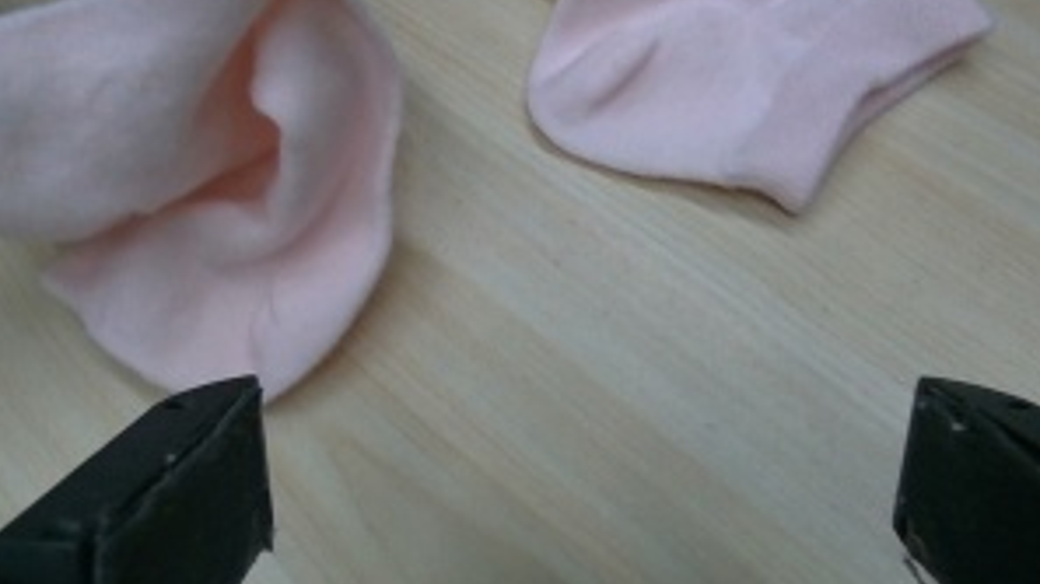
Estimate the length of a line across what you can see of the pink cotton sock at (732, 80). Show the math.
Physical size ≈ 8.6 cm
Edge pixels: (530, 80), (922, 80)
Apparent size = 922 - 530 = 392 px
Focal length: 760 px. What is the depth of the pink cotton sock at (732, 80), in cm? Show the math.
Depth = focal length · physical size / apparent size = 760 · 8.6 / 392 = 16.7 cm
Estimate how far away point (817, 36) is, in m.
0.165
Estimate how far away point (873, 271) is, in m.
0.151
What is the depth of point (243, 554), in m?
0.088
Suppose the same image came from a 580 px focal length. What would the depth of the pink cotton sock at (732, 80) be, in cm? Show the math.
Depth = focal length · physical size / apparent size = 580 · 8.6 / 392 = 12.7 cm
